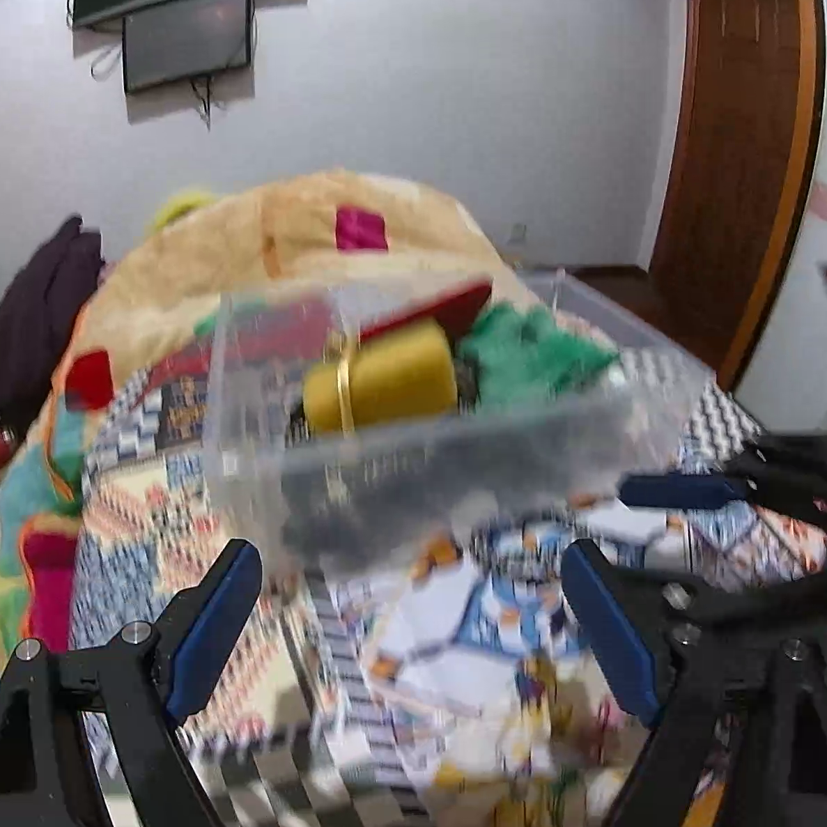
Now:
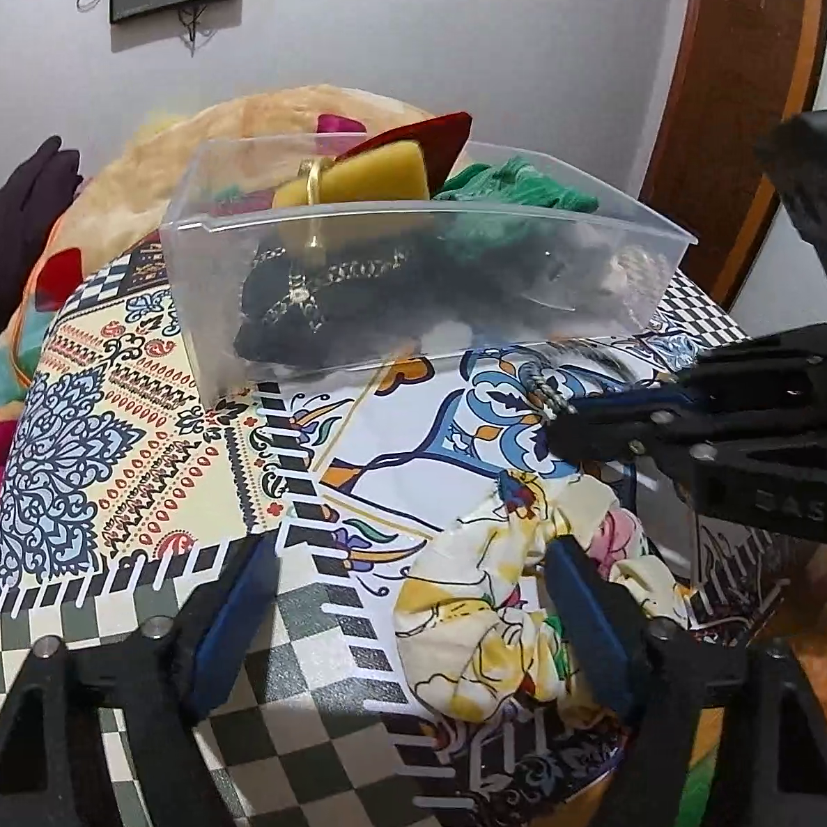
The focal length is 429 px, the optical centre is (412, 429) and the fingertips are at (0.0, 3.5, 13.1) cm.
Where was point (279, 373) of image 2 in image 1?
[323, 560]
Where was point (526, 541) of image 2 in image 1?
[534, 729]
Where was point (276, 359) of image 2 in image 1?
[319, 547]
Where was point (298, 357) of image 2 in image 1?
[339, 546]
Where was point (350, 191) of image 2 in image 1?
[380, 389]
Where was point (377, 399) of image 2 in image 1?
[414, 595]
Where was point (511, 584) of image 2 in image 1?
[521, 761]
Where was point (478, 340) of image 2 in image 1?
[502, 509]
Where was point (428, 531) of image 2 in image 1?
[458, 708]
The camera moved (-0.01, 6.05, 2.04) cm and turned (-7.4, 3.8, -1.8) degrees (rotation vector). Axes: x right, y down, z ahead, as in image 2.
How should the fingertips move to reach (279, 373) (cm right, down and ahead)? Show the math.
In image 1: (323, 560)
Lens distortion: too large to triangulate
Depth ~ 16.8 cm
Right of the camera ~ -5.4 cm
Down from the camera ~ -2.3 cm
Offset = (right, down, depth) - fingertips = (-5.4, -2.3, 16.8) - (0.0, 3.5, 13.1) = (-5.4, -5.8, 3.7) cm
Would closing now pinch that exact spot? no
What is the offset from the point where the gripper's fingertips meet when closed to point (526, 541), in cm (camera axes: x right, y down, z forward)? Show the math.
In image 1: (534, 729)
Lens distortion: too large to triangulate
Depth ~ 11.9 cm
Right of the camera ~ 3.3 cm
Down from the camera ~ 3.3 cm
Offset = (right, down, depth) - fingertips = (3.3, 3.3, 11.9) - (0.0, 3.5, 13.1) = (3.3, -0.2, -1.2) cm
Would closing now pinch that exact spot? maybe
